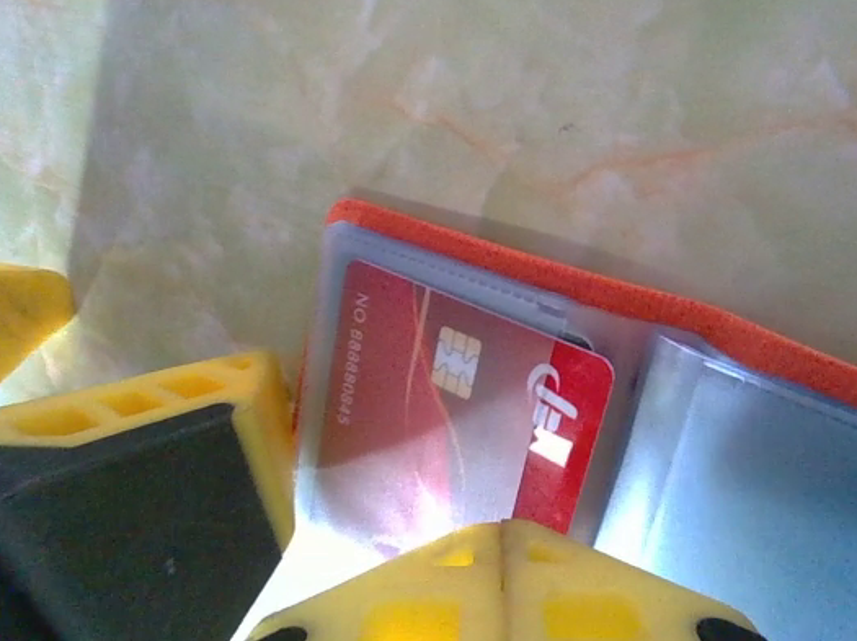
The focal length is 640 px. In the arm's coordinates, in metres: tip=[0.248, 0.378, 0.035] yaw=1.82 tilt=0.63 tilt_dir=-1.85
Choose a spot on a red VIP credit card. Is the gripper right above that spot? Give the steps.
Red VIP credit card: at (464, 415)
Going straight down, the gripper lands at: (557, 506)
Error right in the picture ≈ -0.018 m
Error up in the picture ≈ 0.014 m
Picture right, in the arm's axes = (cos(yaw), sin(yaw)) = (cos(1.82), sin(1.82)) = (-0.247, 0.969)
Picture up, in the arm's axes = (-sin(yaw), cos(yaw)) = (-0.969, -0.247)
Move = error right × picture right + error up × picture up = -0.018 × (-0.247, 0.969) + 0.014 × (-0.969, -0.247) = (-0.009, -0.021) m
New position = tip + move = (0.248, 0.378) + (-0.009, -0.021) = (0.239, 0.357) m
Distance to move = √((-0.009)² + (-0.021)²) = 0.023 m
Lined up (within 0.02 m)? 0.023 ≥ 0.02, so no
